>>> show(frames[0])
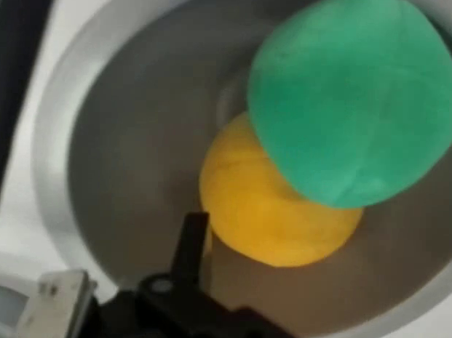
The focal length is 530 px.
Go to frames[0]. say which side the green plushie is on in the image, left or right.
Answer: Right.
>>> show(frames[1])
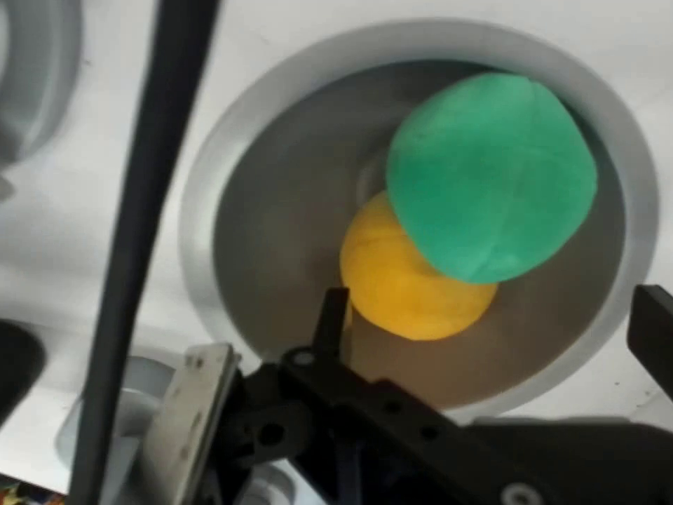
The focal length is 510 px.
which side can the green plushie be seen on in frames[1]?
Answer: Right.
